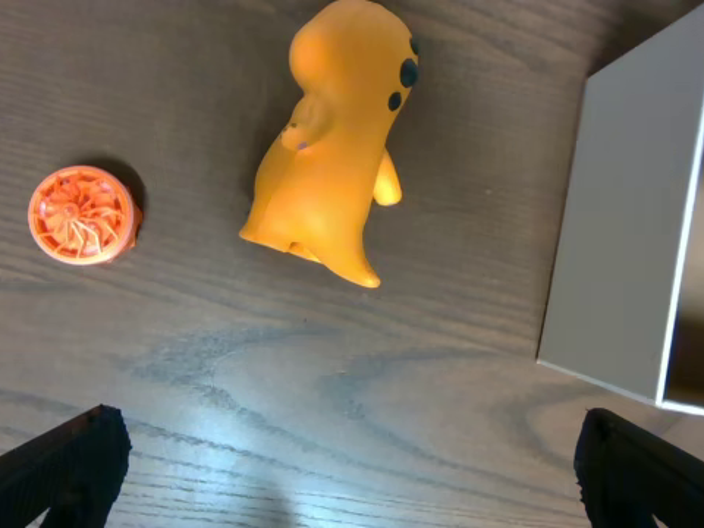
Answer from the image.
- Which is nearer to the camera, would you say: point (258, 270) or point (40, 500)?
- Point (40, 500) sits closer.
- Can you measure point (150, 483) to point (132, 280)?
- The distance is about 11.7 centimetres.
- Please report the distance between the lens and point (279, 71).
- About 28.3 centimetres from the camera.
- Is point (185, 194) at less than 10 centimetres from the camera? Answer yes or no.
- no
